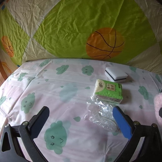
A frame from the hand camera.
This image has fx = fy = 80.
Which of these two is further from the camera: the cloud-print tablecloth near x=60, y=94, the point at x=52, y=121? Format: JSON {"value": "cloud-print tablecloth near x=60, y=94"}
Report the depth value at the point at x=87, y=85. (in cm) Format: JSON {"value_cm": 21.2}
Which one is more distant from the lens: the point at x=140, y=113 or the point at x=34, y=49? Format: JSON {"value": "point at x=34, y=49"}
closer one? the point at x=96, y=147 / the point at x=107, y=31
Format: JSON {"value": "point at x=96, y=147"}
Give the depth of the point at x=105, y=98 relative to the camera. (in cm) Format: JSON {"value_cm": 16.0}
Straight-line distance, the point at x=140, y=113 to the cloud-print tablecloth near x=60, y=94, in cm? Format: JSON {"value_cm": 21.3}
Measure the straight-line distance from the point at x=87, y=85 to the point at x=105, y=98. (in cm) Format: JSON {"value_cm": 6.8}
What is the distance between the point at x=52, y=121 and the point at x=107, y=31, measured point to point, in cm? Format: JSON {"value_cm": 30.6}
